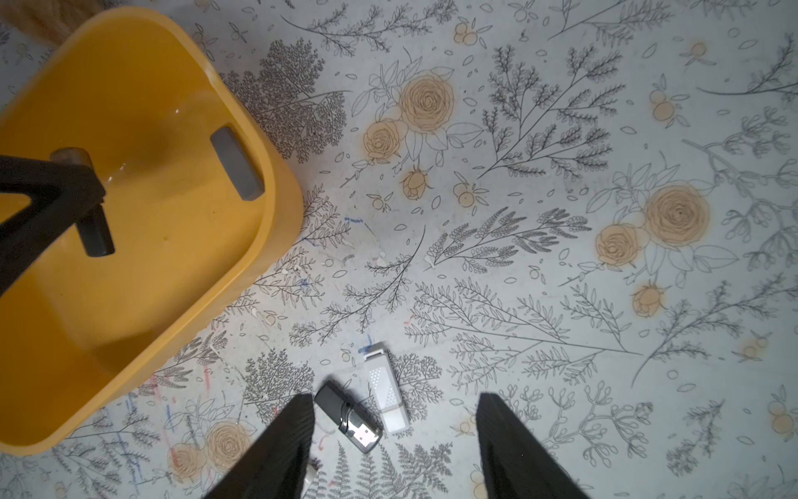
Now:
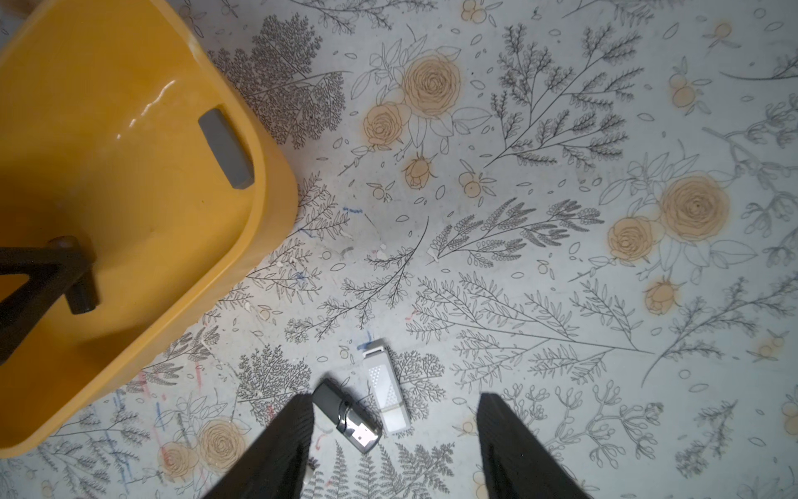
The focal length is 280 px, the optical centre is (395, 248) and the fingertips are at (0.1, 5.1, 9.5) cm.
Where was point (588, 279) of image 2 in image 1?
[578, 284]
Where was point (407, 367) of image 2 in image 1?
[406, 369]
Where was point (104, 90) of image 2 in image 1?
[123, 111]
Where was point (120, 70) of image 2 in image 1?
[139, 92]
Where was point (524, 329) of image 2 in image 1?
[517, 332]
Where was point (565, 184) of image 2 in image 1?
[554, 193]
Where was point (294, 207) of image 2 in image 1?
[300, 217]
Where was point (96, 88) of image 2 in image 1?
[116, 109]
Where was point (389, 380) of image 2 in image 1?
[389, 382]
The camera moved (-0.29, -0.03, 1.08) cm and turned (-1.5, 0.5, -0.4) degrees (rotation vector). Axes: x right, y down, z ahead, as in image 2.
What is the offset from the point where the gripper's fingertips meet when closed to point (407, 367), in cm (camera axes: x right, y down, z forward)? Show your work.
Same point in image 1: (406, 369)
Lens distortion: small
Corrected for the turn = (406, 369) rotated by (1.5, -0.5, 0.4) degrees = (403, 360)
Parallax in y = 360 − 367 = -7 px, too small to triangulate
Depth by eye ≈ 19.6 cm
Right of the camera ≈ 0.9 cm
Down from the camera ≈ 7.7 cm
Offset = (right, down, depth) − fingertips = (0.9, 7.7, 19.6) − (0.1, 5.1, 9.5) = (0.8, 2.6, 10.1) cm
Between the fingers? no
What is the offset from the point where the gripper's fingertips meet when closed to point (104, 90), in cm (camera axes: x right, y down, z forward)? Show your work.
Same point in image 1: (123, 111)
Lens distortion: small, but non-square pixels can throw off triangulation
Depth by eye ≈ 18.5 cm
Right of the camera ≈ -19.3 cm
Down from the camera ≈ -9.8 cm
Offset = (right, down, depth) − fingertips = (-19.3, -9.8, 18.5) − (0.1, 5.1, 9.5) = (-19.4, -14.9, 9.0) cm
Between the fingers? no
